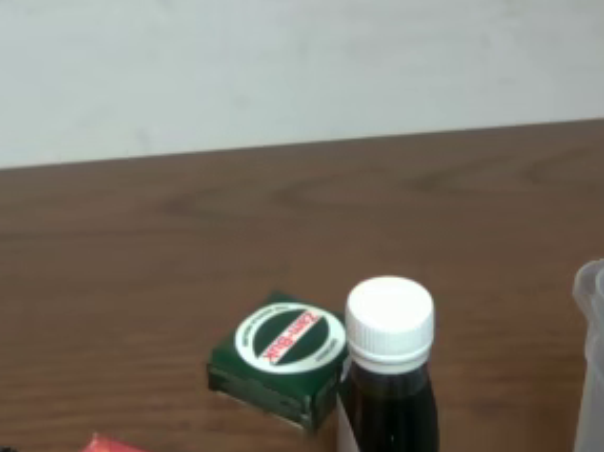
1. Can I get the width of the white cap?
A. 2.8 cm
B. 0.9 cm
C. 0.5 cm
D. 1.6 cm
A.
